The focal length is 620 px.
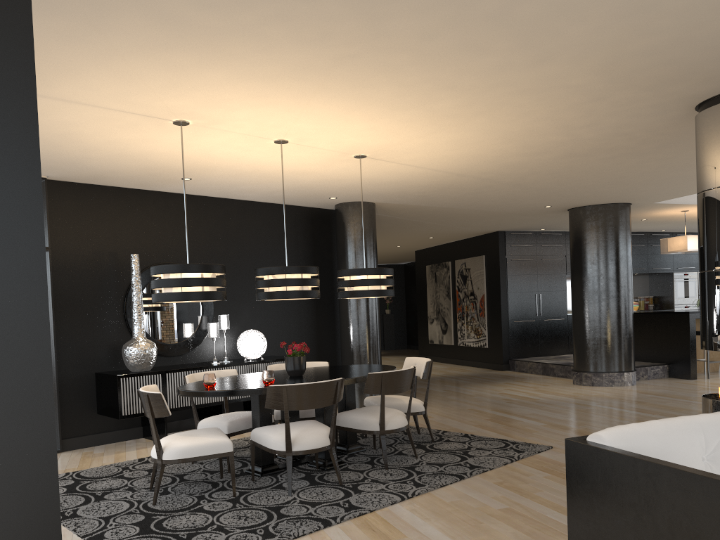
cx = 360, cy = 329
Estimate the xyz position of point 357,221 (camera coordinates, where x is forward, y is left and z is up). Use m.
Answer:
(8.18, 0.03, 1.42)

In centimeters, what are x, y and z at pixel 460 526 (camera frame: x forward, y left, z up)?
(367, -59, -116)

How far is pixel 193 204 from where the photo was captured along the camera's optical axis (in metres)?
7.26

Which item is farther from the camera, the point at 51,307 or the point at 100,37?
the point at 51,307

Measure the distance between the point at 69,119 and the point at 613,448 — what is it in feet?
13.5

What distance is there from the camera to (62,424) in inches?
247

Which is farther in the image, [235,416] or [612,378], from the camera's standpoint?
[612,378]

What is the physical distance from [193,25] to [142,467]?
3.71 m

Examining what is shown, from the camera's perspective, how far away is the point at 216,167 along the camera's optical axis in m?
6.00

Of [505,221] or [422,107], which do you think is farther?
[505,221]

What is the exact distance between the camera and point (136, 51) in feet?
10.9

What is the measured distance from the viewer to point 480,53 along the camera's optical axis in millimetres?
3537

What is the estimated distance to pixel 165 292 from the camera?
172 inches

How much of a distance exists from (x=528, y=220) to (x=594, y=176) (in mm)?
3557

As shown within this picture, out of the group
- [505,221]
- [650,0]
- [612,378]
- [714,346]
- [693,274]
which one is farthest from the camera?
[693,274]

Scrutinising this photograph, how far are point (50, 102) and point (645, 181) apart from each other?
655 cm

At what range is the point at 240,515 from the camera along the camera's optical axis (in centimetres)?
400

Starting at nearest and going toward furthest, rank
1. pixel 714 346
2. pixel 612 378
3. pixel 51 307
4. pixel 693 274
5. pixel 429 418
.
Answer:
pixel 714 346
pixel 51 307
pixel 429 418
pixel 612 378
pixel 693 274

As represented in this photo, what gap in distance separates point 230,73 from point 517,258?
9.35 m

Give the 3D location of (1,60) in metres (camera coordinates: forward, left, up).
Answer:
(1.30, 0.75, 0.56)

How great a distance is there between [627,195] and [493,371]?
4.59m

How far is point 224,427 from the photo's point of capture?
506 cm

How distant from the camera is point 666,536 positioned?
2.06 m
